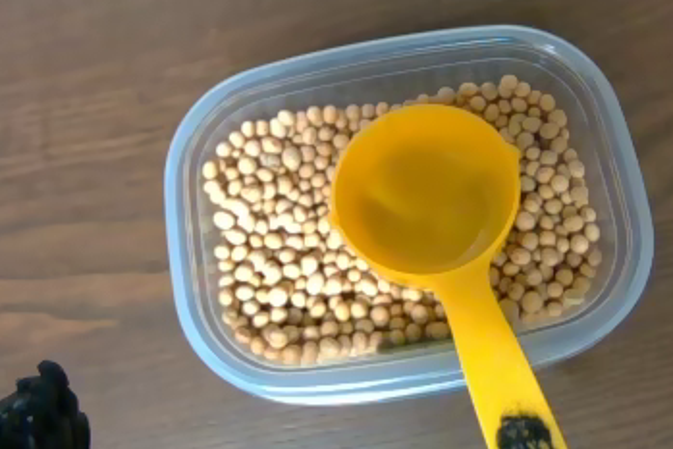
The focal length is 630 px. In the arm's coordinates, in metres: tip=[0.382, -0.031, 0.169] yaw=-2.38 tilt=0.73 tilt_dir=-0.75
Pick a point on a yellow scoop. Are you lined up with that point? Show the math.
Yellow scoop: pixel (440, 220)
Spot straight below the gripper: (390, 396)
Gap right in the image ≈ 0.018 m
Gap up in the image ≈ 0.063 m
Image right, in the arm's axes = (cos(yaw), sin(yaw)) = (cos(-2.38), sin(-2.38)) = (-0.724, -0.690)
Image up, in the arm's axes = (-sin(yaw), cos(yaw)) = (0.690, -0.724)
Move = gap right * image right + gap up * image up = 0.018 * (-0.724, -0.690) + 0.063 * (0.690, -0.724) = (0.030, -0.058) m
Goal = tip + move = (0.382, -0.031) + (0.030, -0.058) = (0.412, -0.089) m
Length of the move = sqrt(0.030^2 + (-0.058)^2) = 0.065 m
Lined up (within 0.02 m)? 0.065 >= 0.02, so no
